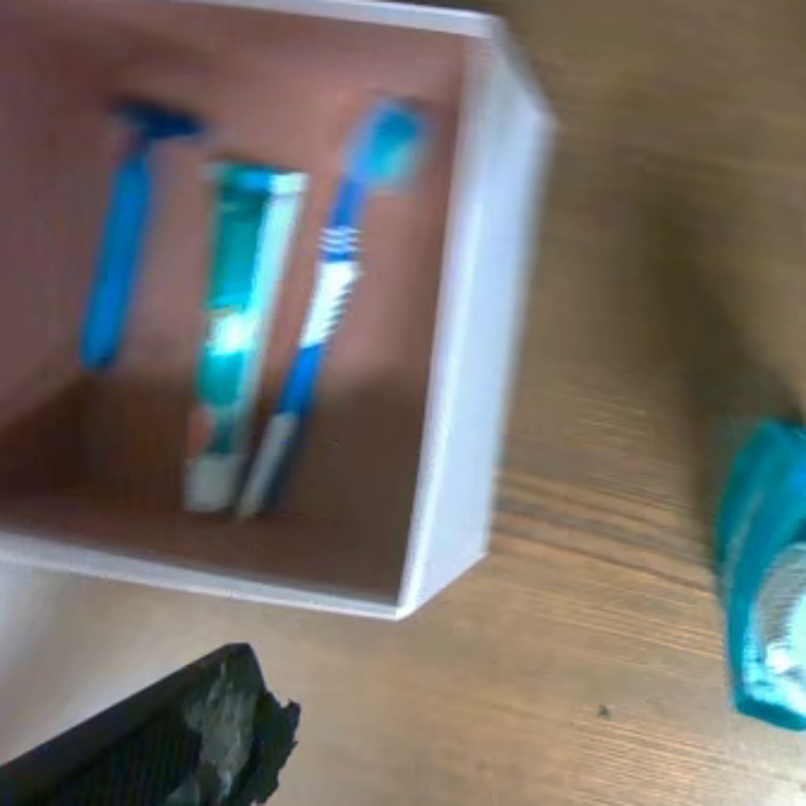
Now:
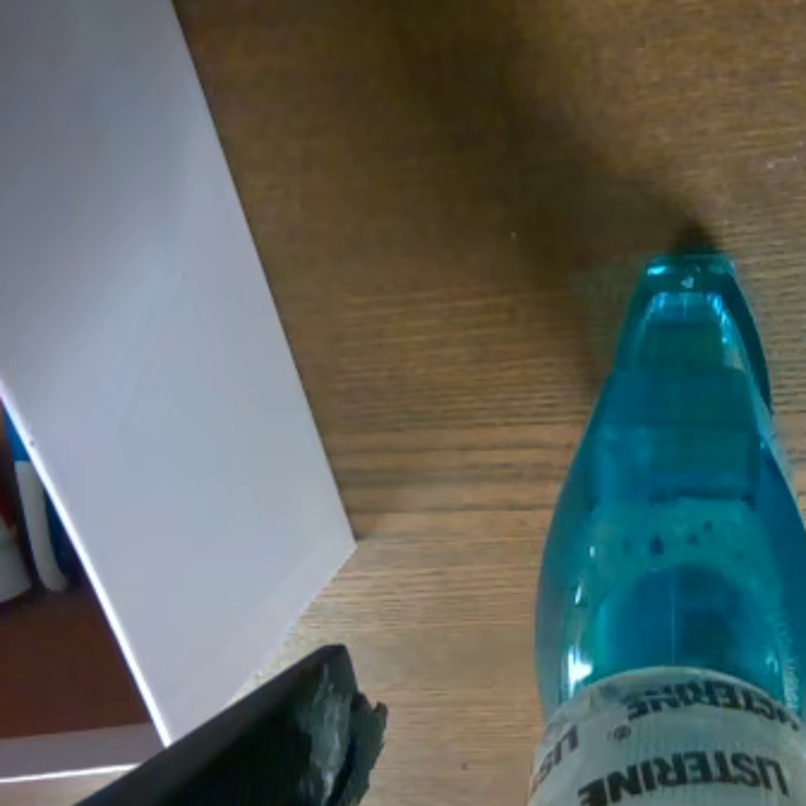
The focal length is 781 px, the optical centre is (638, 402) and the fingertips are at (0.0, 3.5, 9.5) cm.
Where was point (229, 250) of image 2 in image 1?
[504, 324]
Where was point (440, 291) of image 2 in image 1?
[622, 398]
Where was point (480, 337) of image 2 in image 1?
[636, 435]
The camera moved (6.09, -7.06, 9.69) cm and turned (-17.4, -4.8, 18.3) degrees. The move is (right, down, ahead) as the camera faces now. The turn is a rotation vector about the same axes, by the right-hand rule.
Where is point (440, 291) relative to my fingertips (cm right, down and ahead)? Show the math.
Same point in image 1: (622, 398)
Lens distortion: small
With the camera's turn undone = (622, 398) rotated by (17.4, 4.8, -18.3) degrees = (648, 152)
Disparity in x = 648 - 440 = 208 px
Pixels from centre = 648 - 638 = 10 px
Depth = (focal length · move right - pixels from centre · move ahead) / disparity = (781 · 6.09 - 10 · 9.69) / 208 = (4756.29 - 96.9) / 208 = 4659.39 / 208 = 22.4 cm
Right of the camera = (x - centre x) · depth / focal length = (440 - 638) · 22.4 / 781 = -5.7 cm
Down from the camera = (y - centre y) · depth / focal length = (291 - 402) · 22.4 / 781 = -3.2 cm
Offset = (right, down, depth) - fingertips = (-5.7, -3.2, 22.4) - (0.0, 3.5, 9.5) = (-5.7, -6.7, 12.9) cm
Would closing now pinch that exact spot? no
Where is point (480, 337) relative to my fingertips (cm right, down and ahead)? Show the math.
Same point in image 1: (636, 435)
Lens distortion: small
With the camera's turn undone = (636, 435) rotated by (17.4, 4.8, -18.3) degrees = (674, 185)
Disparity in x = 674 - 480 = 194 px
Pixels from centre = 674 - 638 = 36 px
Depth = (focal length · move right - pixels from centre · move ahead) / disparity = (781 · 6.09 - 36 · 9.69) / 194 = (4756.29 - 348.84) / 194 = 4407.45 / 194 = 22.7 cm
Right of the camera = (x - centre x) · depth / focal length = (480 - 638) · 22.7 / 781 = -4.6 cm
Down from the camera = (y - centre y) · depth / focal length = (337 - 402) · 22.7 / 781 = -1.9 cm
Offset = (right, down, depth) - fingertips = (-4.6, -1.9, 22.7) - (0.0, 3.5, 9.5) = (-4.6, -5.4, 13.2) cm
Would closing now pinch that exact spot? no
